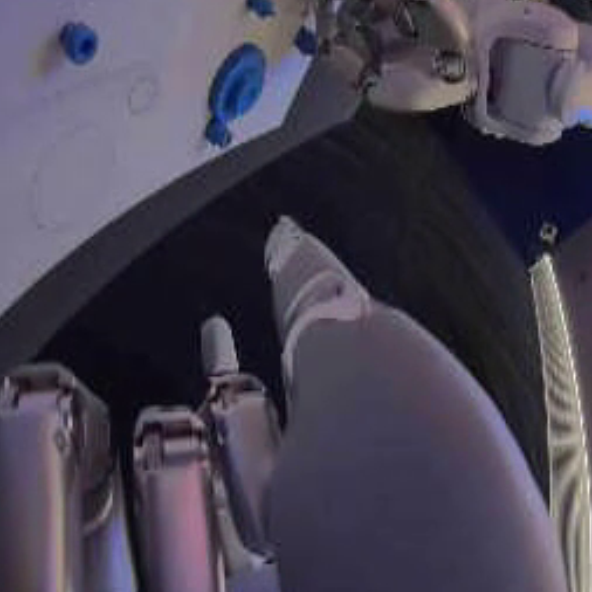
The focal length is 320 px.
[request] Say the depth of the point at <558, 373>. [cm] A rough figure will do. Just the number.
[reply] 147
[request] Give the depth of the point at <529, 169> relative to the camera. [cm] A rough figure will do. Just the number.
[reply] 209
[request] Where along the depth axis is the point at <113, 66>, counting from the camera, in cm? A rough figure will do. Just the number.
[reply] 15
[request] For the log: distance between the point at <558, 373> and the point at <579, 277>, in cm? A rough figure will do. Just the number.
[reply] 77
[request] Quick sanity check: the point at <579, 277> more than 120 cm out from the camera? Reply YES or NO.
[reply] YES.
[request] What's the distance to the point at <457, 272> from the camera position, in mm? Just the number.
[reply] 1496
